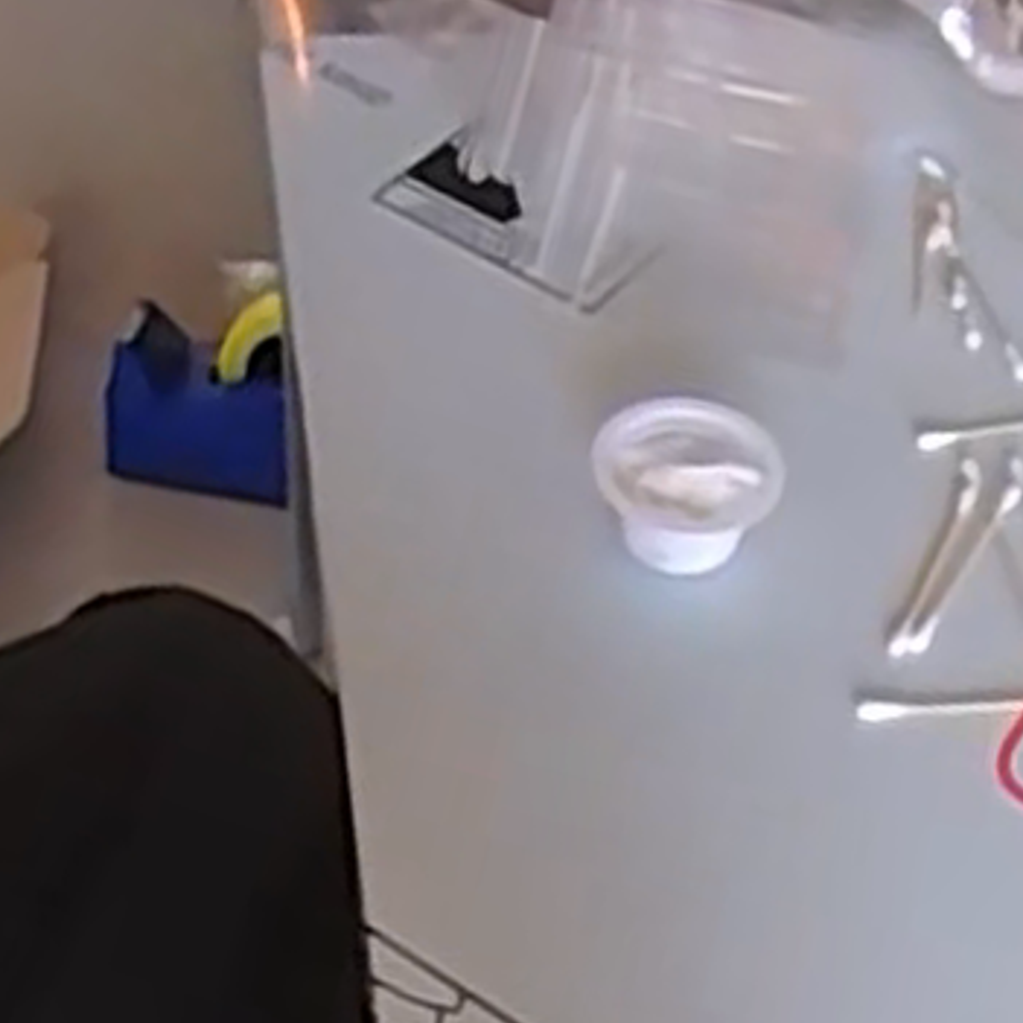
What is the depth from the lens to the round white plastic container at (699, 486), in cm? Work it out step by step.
Edge pixels: (591, 473), (785, 473)
Real span across the line of sight ≈ 5.8 cm
Span in pixels = 785 - 591 = 194 px
Focal length ≈ 2090 px
Depth = focal length * real span / span in pixels = 2090 * 5.8 / 194 = 62.5 cm
